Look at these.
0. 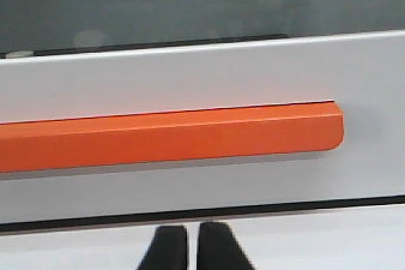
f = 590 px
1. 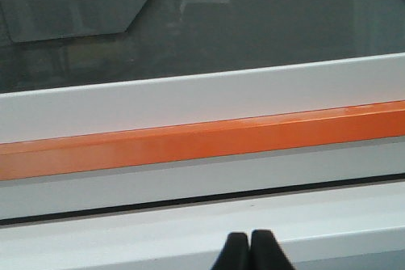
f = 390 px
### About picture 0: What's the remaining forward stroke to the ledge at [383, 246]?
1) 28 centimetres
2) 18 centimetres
2

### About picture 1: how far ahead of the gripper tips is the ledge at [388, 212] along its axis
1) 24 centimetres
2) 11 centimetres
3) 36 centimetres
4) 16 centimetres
4

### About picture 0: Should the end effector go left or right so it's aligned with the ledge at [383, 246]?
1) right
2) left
1

